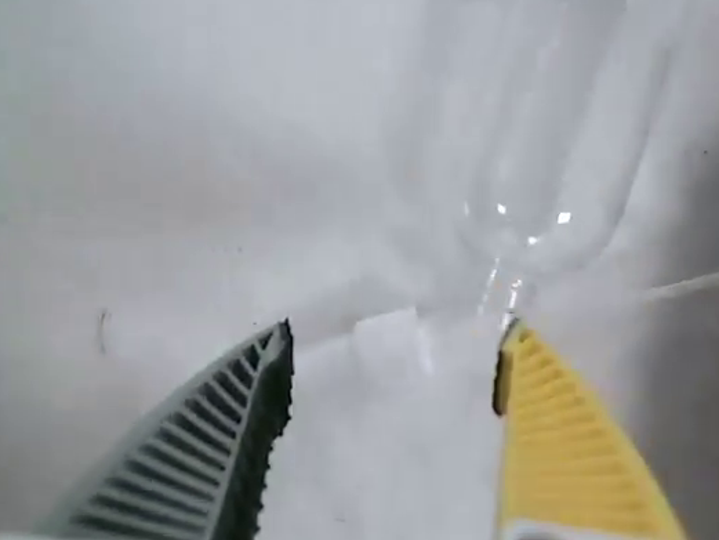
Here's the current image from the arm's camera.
Operator: Check: the spot at (x=716, y=539) nearer than 10 cm to camera? Answer yes or no.
Robot: No
Operator: What is the depth value of the spot at (x=275, y=137)? Reply in plain English.
Robot: The range from the camera to the spot at (x=275, y=137) is 16.9 cm.
Operator: At what distance from the camera does the spot at (x=180, y=58) appear? Reply in plain English.
Robot: The camera is separated from the spot at (x=180, y=58) by 16.6 cm.
Operator: which is deeper the spot at (x=548, y=489) or the spot at (x=304, y=471)
Reply in plain English.
Robot: When the spot at (x=548, y=489) and the spot at (x=304, y=471) are compared by camera distance, the farther is the spot at (x=304, y=471).
Operator: distance from the spot at (x=153, y=256) to the spot at (x=461, y=236)? Reply in plain English.
Robot: distance from the spot at (x=153, y=256) to the spot at (x=461, y=236) is roughly 8.7 cm
Operator: Could you estimate how far the spot at (x=153, y=256) is from the camera? Reply in plain English.
Robot: From where the picture was taken, the spot at (x=153, y=256) is about 17.6 cm away.
Operator: I'd like to know the distance between the spot at (x=275, y=137) and the spot at (x=548, y=489). Reply in plain English.
Robot: The segment joining the spot at (x=275, y=137) and the spot at (x=548, y=489) has a length of 11.4 cm.
Operator: The spot at (x=304, y=471) and the spot at (x=716, y=539): distance? Reply in plain English.
Robot: The distance separating the spot at (x=304, y=471) and the spot at (x=716, y=539) is roughly 11.9 cm.
